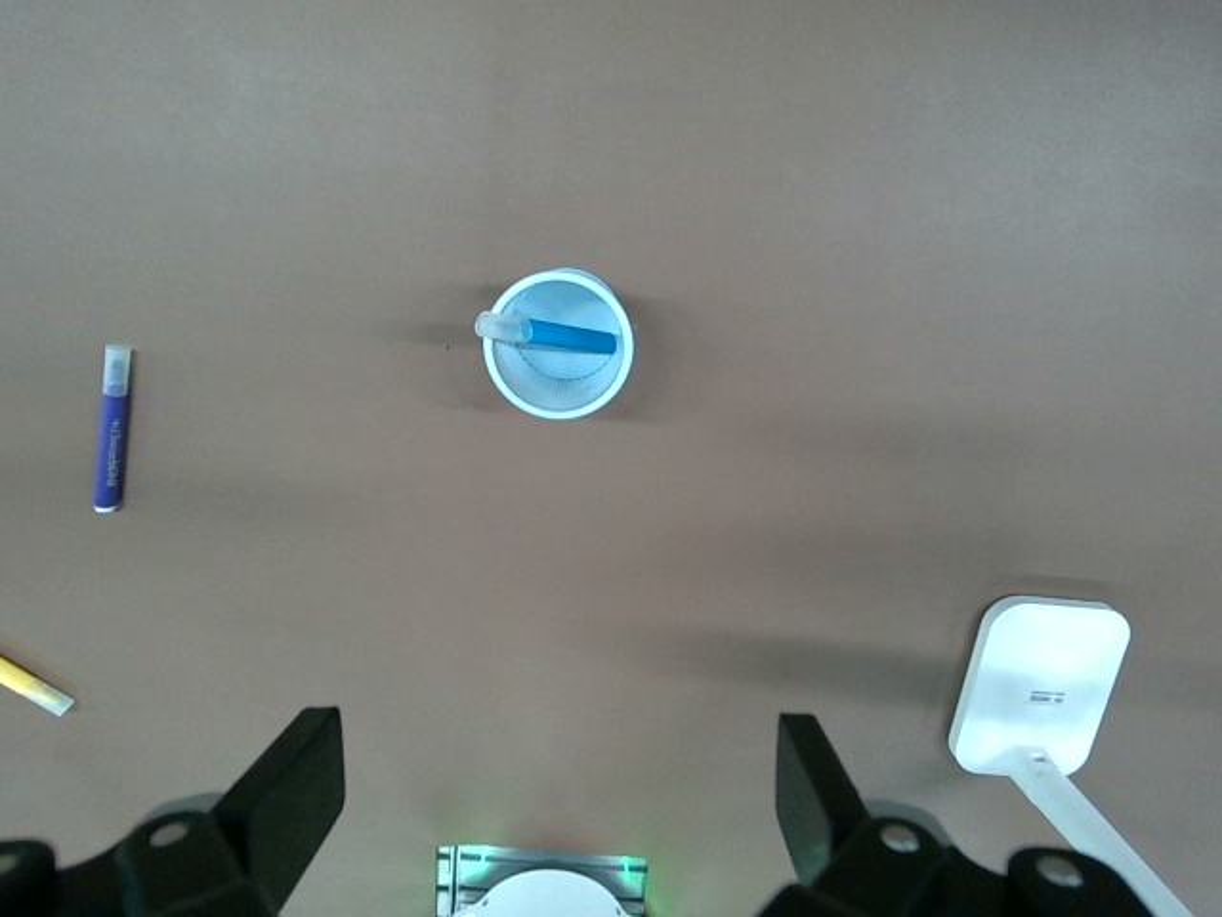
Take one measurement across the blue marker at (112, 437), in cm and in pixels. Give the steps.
True span ≈ 13.0 cm
Opposite edges: (107, 513), (119, 347)
Apparent span = √((119 - 107)² + (513 - 347)²) = 166 px
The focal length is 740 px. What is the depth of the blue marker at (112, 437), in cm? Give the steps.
Depth = focal length × true span / apparent span = 740 × 13.0 / 166 = 58.0 cm
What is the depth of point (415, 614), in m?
0.607
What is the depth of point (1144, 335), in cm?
54.4
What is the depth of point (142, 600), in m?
0.602
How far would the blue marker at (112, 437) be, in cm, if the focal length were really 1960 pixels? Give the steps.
Depth = focal length × true span / apparent span = 1960 × 13.0 / 166 = 153.5 cm
